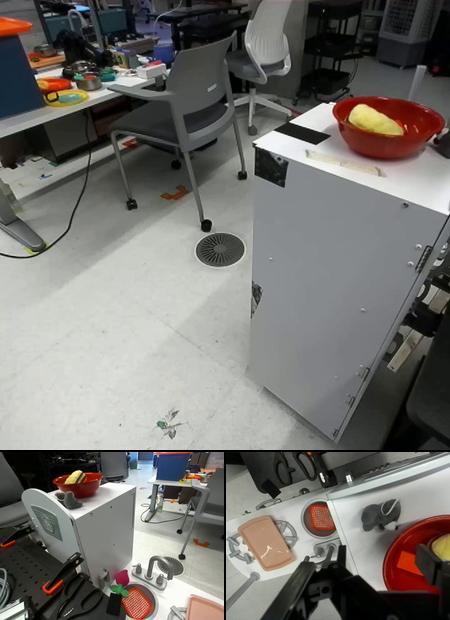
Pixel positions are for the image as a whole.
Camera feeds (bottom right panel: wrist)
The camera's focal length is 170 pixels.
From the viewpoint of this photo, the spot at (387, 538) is 28.7 cm away.
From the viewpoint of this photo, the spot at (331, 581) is 10.7 cm away.
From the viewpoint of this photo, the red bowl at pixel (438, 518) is 21.2 cm away.
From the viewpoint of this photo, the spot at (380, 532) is 28.4 cm away.
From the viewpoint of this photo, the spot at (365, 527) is 27.7 cm away.
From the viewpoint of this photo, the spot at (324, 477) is 34.5 cm away.
